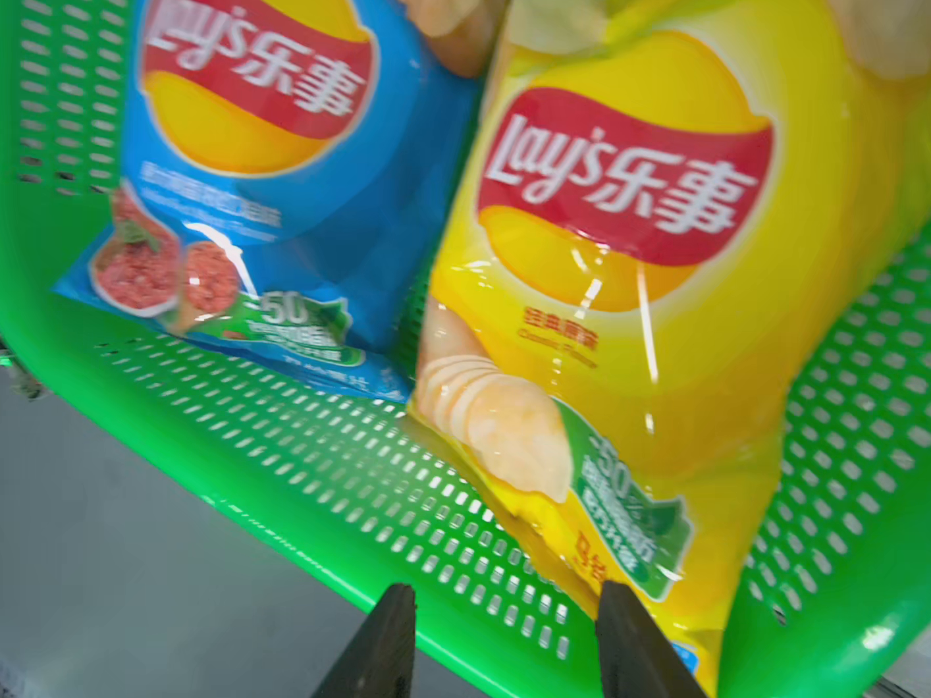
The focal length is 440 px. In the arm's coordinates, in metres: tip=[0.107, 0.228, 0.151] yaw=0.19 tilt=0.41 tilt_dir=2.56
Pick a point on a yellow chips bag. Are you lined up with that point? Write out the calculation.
Yellow chips bag: at (645, 239)
Spot straight below the gripper: (563, 472)
Gap right in the image ~ 0.023 m
Gap up in the image ~ 0.072 m
Image right, in the arm's axes = (cos(yaw), sin(yaw)) = (cos(0.19), sin(0.19)) = (0.982, 0.189)
Image up, in the arm's axes = (-sin(yaw), cos(yaw)) = (-0.189, 0.982)
Move = gap right * image right + gap up * image up = 0.023 * (0.982, 0.189) + 0.072 * (-0.189, 0.982) = (0.009, 0.075) m
New position = tip + move = (0.107, 0.228) + (0.009, 0.075) = (0.116, 0.303) m
Distance to move = sqrt(0.009**2 + 0.075**2) = 0.076 m
Lined up (within 0.02 m)? 0.076 >= 0.02, so no
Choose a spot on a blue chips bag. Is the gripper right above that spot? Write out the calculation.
Blue chips bag: at (250, 137)
Spot straight below the gripper: (563, 472)
Gap right in the image ~ -0.108 m
Gap up in the image ~ 0.104 m
Image right, in the arm's axes = (cos(yaw), sin(yaw)) = (cos(0.19), sin(0.19)) = (0.982, 0.189)
Image up, in the arm's axes = (-sin(yaw), cos(yaw)) = (-0.189, 0.982)
Move = gap right * image right + gap up * image up = -0.108 * (0.982, 0.189) + 0.104 * (-0.189, 0.982) = (-0.126, 0.082) m
New position = tip + move = (0.107, 0.228) + (-0.126, 0.082) = (-0.019, 0.310) m
Distance to move = sqrt((-0.126)**2 + 0.082**2) = 0.150 m
Lined up (within 0.02 m)? 0.150 >= 0.02, so no
